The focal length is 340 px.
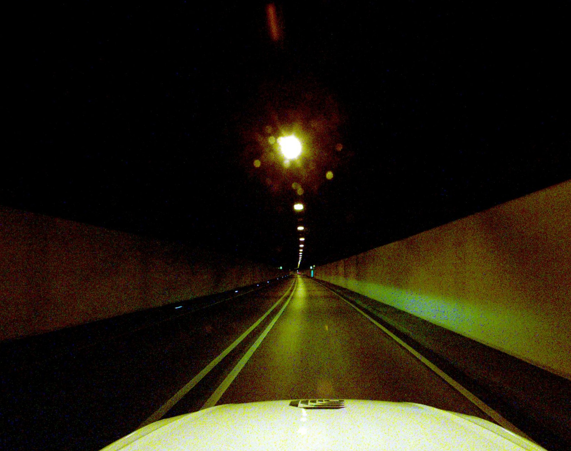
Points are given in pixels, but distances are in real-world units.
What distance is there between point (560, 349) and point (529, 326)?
0.69 meters

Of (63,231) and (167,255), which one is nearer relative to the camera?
(63,231)

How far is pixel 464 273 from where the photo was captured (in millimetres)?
7019

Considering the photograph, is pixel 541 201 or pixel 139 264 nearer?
pixel 541 201

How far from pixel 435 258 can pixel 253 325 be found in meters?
5.39

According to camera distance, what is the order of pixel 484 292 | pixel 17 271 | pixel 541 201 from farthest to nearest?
pixel 17 271 > pixel 484 292 > pixel 541 201

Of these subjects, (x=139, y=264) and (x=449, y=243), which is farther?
(x=139, y=264)

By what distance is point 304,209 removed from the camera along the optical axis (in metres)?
18.5

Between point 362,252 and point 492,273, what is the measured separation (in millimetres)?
15252

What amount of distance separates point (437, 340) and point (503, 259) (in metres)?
1.97

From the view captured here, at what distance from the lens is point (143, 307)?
12683 mm

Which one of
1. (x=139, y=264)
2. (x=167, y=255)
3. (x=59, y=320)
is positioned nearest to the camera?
(x=59, y=320)

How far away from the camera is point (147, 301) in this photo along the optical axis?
42.5 feet

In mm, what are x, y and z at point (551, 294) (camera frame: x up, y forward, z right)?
(-935, 4336, 3731)

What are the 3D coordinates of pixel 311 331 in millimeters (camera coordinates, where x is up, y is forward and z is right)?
(-2674, 8262, 696)

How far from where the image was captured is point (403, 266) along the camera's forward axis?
38.9ft

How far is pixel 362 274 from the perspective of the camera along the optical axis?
20.8 m

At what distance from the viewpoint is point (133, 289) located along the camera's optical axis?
12.0 meters

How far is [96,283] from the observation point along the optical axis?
9.99 m

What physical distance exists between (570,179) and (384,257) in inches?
430

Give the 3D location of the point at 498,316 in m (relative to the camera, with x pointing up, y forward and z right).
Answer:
(-1.59, 5.57, 3.81)

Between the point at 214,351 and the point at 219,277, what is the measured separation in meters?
17.3

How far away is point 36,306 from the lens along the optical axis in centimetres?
790
